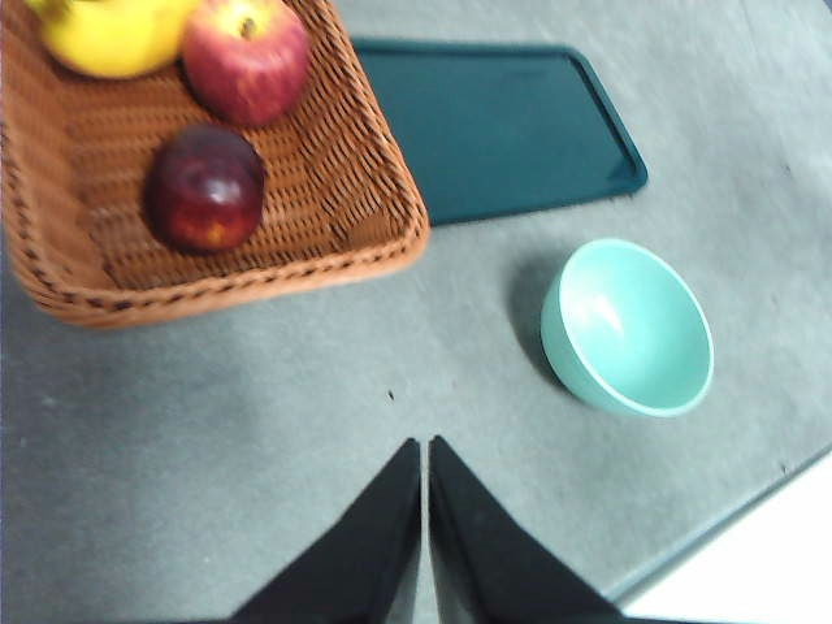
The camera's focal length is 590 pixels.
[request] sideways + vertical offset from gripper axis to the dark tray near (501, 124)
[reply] right by 60 millimeters, up by 47 millimeters
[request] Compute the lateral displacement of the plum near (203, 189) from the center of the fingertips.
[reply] left by 106 millimeters
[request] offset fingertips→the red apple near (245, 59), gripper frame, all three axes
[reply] left by 97 millimeters, up by 87 millimeters, forward by 237 millimeters
